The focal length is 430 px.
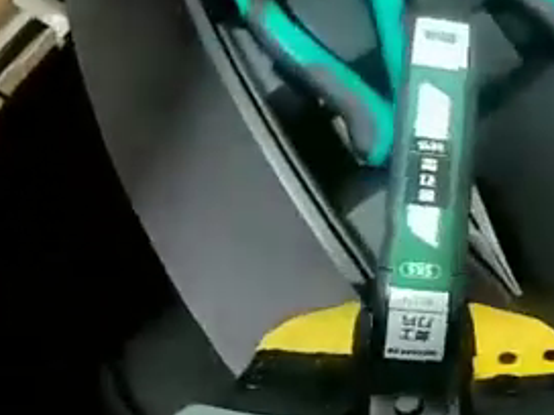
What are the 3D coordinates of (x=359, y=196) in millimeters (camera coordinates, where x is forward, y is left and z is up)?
(134, -26, 4)

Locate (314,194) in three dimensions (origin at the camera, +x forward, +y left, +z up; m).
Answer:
(0.133, -0.012, 0.004)

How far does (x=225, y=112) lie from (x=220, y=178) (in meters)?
0.027

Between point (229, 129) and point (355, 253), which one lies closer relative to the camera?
point (355, 253)

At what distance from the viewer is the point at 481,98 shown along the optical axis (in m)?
0.125

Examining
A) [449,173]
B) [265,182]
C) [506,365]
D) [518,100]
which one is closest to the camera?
[506,365]

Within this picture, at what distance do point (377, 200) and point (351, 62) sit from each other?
0.157ft

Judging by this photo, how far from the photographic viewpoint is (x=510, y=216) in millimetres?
122

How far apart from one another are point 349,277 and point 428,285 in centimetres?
3.2

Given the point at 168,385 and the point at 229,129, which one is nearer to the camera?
the point at 229,129

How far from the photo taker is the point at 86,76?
0.201 m

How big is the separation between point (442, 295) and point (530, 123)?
0.220ft

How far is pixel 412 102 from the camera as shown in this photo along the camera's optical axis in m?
0.103

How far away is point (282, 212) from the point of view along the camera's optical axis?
17.4 centimetres

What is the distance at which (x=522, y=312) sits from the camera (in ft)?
0.421

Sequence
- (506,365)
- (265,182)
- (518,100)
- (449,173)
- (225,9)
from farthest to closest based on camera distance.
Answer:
1. (265,182)
2. (225,9)
3. (518,100)
4. (449,173)
5. (506,365)

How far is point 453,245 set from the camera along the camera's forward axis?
0.100 meters

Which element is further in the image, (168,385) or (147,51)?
(168,385)

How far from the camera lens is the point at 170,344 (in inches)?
12.32

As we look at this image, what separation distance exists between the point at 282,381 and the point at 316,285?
0.092 meters

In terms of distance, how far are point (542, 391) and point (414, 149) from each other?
0.065m

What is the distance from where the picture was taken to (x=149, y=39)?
0.622ft

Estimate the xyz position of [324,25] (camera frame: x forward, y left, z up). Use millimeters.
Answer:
(140, -15, 63)
